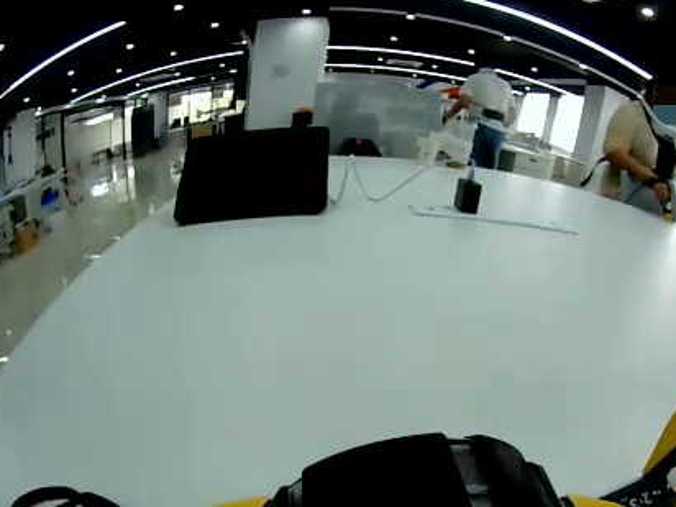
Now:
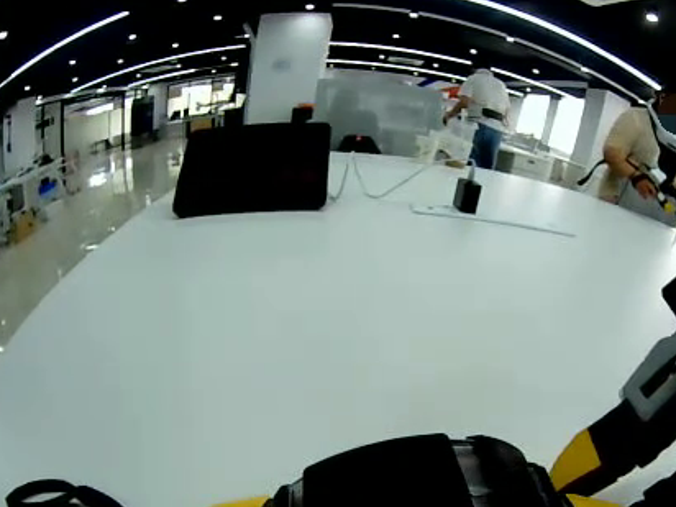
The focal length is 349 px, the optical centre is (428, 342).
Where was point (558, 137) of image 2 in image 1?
[559, 134]
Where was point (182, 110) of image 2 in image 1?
[183, 118]
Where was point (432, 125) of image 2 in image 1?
[432, 126]
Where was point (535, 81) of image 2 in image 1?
[535, 79]
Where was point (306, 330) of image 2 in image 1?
[306, 333]
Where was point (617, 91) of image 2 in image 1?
[616, 86]
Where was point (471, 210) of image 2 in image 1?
[472, 210]
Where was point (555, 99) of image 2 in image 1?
[555, 97]
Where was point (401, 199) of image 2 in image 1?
[401, 201]
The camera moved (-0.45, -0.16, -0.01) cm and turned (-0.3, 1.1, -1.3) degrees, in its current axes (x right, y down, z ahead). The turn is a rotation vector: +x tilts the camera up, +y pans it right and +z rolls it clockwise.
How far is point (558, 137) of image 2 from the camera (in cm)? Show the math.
Match in image 1: (559, 134)
Lens distortion: too large to triangulate
Depth: about 504.0 cm
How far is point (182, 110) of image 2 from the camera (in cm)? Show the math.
Match in image 1: (183, 118)
Lens distortion: too large to triangulate
Depth: about 344.2 cm
